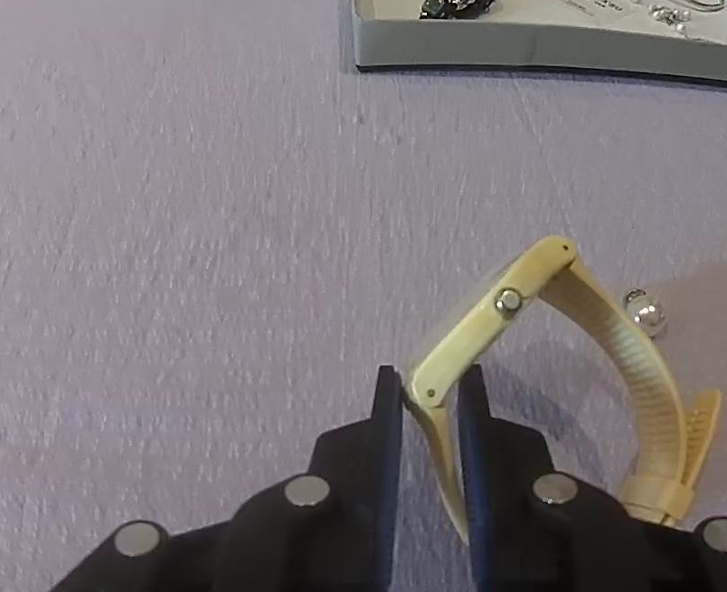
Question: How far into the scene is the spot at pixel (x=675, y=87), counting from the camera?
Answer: approximately 23.6 centimeters

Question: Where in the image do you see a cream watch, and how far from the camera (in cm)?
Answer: (x=467, y=340), 10.7 centimeters

